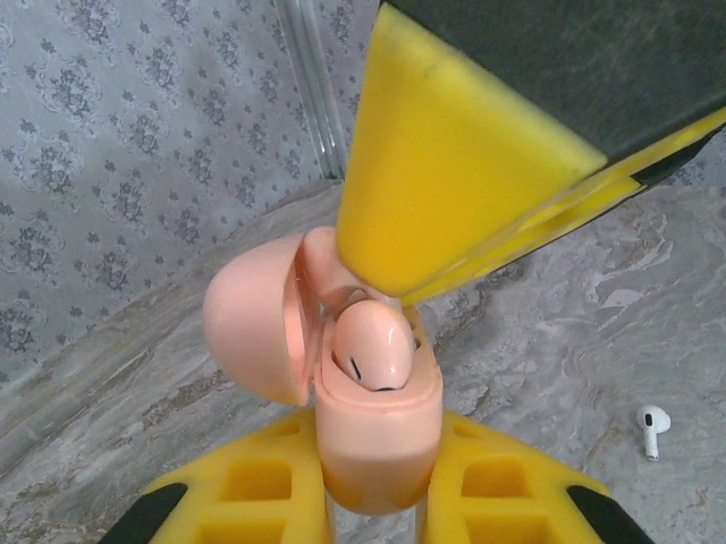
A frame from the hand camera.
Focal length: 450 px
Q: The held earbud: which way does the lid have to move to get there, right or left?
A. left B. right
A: B.
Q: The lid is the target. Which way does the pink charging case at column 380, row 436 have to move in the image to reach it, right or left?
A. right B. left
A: B.
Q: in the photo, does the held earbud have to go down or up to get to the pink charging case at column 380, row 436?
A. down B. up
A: A.
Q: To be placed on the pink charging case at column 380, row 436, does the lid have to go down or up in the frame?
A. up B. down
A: B.
